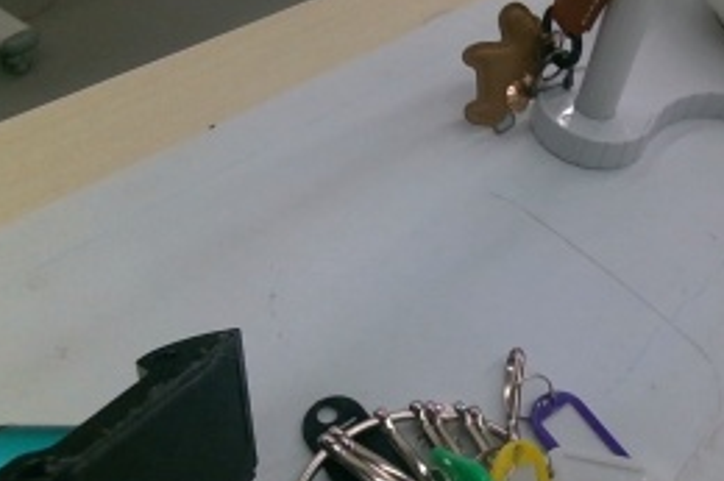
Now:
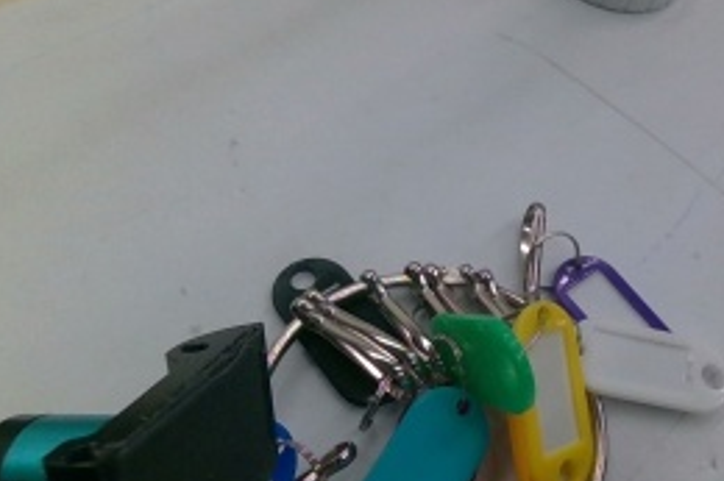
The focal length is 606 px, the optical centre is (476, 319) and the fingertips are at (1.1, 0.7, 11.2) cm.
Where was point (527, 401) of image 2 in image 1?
out of view
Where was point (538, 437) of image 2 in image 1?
out of view
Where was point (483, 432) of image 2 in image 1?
out of view
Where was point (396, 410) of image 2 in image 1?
out of view
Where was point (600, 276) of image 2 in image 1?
[570, 408]
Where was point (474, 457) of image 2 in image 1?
out of view
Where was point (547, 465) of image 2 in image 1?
out of view
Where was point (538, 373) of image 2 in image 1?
out of view
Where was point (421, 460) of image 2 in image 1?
out of view
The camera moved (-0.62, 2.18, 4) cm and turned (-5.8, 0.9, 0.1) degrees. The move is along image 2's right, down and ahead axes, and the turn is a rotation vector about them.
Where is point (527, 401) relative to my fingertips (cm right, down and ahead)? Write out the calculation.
In image 1: out of view, so can't triangulate
Depth by eye ≈ 12.5 cm
Right of the camera = (x - centre x) × depth / focal length = (527 - 476) × 12.5 / 606 = 1.1 cm
Down from the camera = (y - centre y) × depth / focal length = (401 - 319) × 12.5 / 606 = 1.7 cm
From the fingertips = (right, down, depth) - fingertips = (1.1, 1.7, 12.5) - (1.1, 0.7, 11.2) = (0.0, 1.0, 1.3) cm
If I closed now, would that point be between the fingertips? maybe
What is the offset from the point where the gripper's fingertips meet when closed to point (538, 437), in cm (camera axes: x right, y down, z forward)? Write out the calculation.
In image 1: out of view, so can't triangulate
Depth by eye ≈ 13.6 cm
Right of the camera = (x - centre x) × depth / focal length = (538 - 476) × 13.6 / 606 = 1.4 cm
Down from the camera = (y - centre y) × depth / focal length = (437 - 319) × 13.6 / 606 = 2.6 cm
From the fingertips = (right, down, depth) - fingertips = (1.4, 2.6, 13.6) - (1.1, 0.7, 11.2) = (0.3, 1.9, 2.4) cm
If I closed now, would that point be between the fingertips? no
